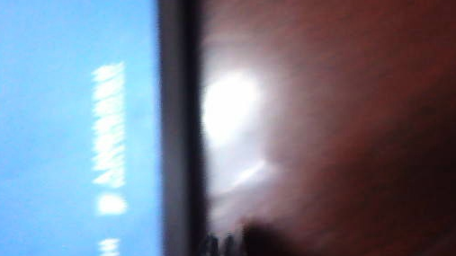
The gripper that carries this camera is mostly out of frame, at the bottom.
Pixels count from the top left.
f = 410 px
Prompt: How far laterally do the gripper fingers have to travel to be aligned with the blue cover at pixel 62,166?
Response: 4.0cm to the left

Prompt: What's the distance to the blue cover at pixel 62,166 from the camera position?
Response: 10.5cm

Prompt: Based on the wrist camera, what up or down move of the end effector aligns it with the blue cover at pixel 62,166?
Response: 0.9cm up

